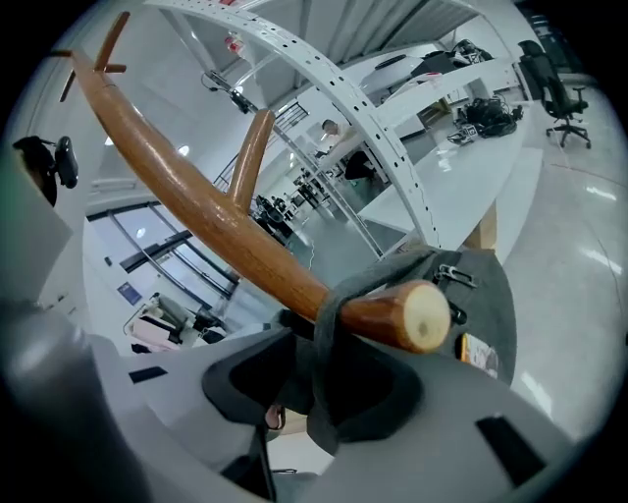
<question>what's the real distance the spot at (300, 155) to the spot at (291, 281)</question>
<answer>Measured point to point, the spot at (300, 155) and the spot at (291, 281) are 0.811 metres apart.</answer>
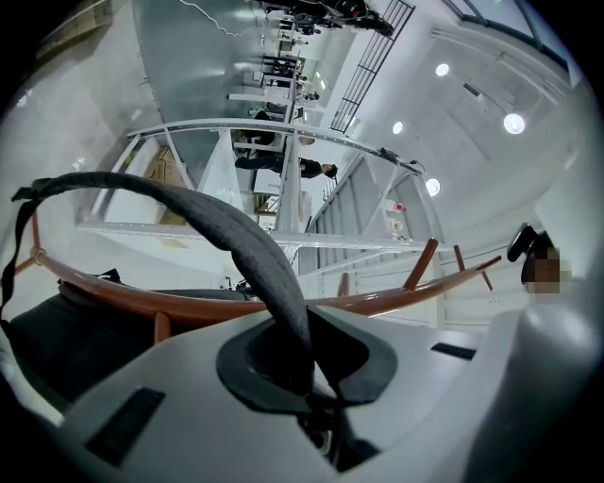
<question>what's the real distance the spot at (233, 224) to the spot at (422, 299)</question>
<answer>Measured point to point, the spot at (233, 224) and the spot at (422, 299) are 0.273 metres apart.</answer>
